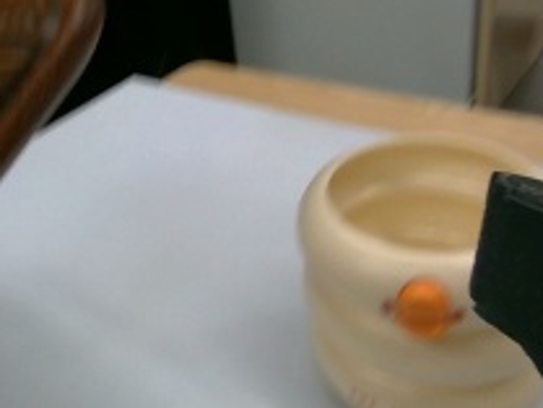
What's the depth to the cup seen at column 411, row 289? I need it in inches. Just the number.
8.1

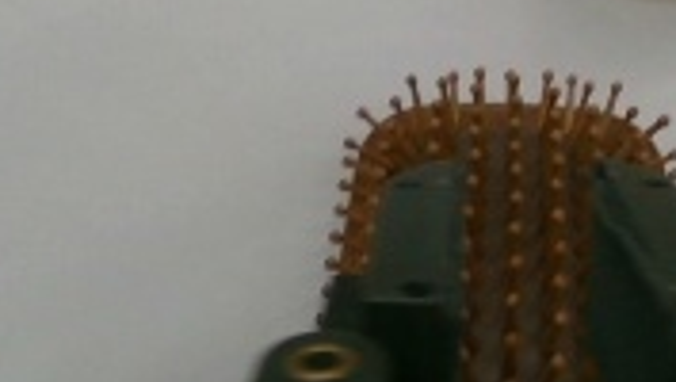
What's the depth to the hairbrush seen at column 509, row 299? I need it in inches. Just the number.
6.8

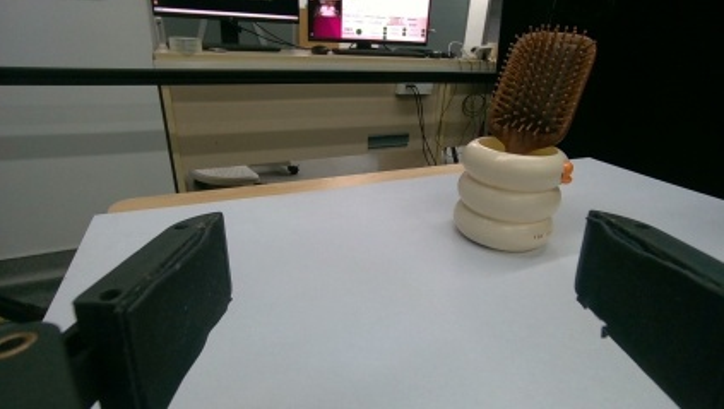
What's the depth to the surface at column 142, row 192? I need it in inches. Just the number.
52.9

